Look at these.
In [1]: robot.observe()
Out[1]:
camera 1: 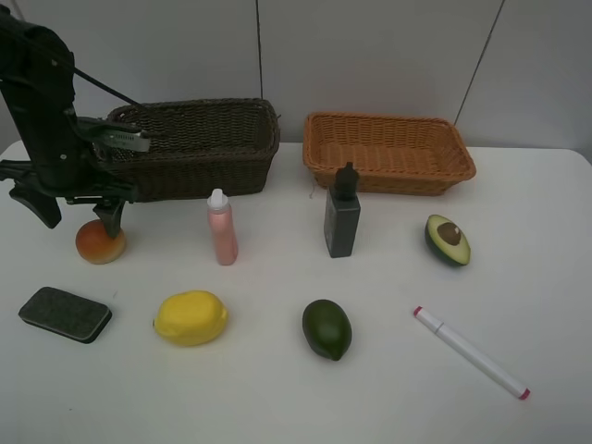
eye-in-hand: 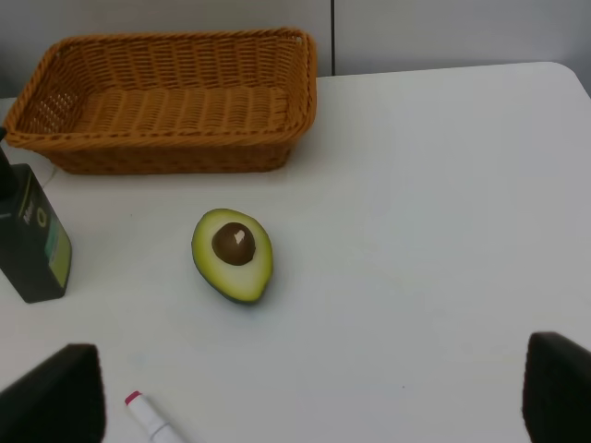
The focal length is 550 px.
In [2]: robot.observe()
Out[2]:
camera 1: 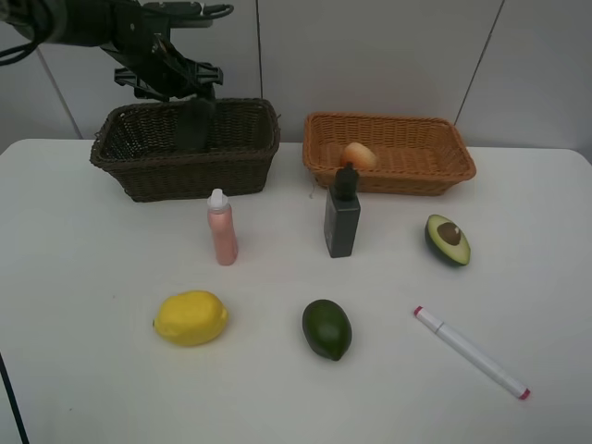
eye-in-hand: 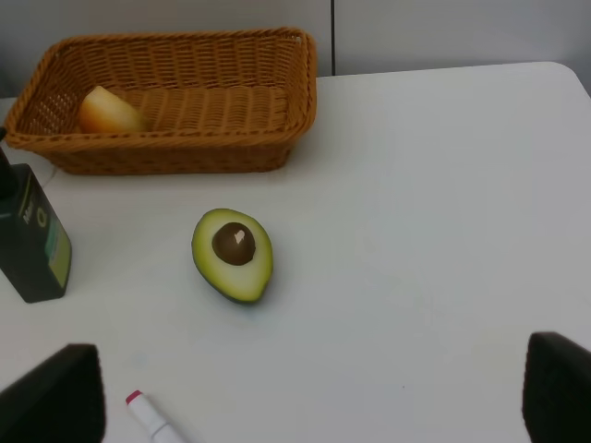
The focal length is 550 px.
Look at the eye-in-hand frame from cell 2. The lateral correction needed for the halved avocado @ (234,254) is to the left.
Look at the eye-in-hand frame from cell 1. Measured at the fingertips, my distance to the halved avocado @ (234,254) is 32.5 cm.
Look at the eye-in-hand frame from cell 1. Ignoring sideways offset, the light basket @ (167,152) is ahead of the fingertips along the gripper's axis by 41.9 cm.
